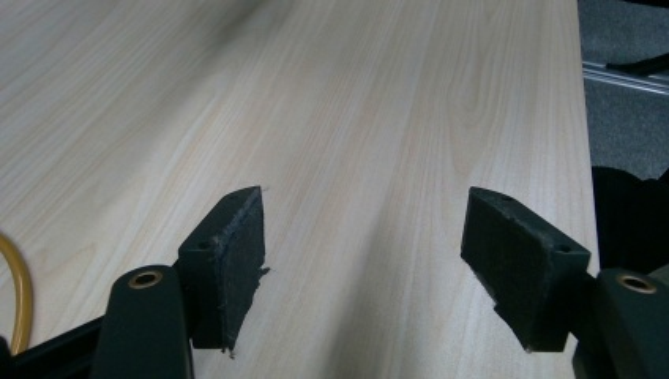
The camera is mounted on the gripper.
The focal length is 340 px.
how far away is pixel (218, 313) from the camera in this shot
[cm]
7 centimetres.
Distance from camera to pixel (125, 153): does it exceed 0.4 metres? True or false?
False.
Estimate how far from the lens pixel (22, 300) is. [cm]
15 centimetres.
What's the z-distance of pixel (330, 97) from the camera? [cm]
22 centimetres.
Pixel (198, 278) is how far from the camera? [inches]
3 inches.
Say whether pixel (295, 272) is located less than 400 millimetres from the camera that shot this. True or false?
True.
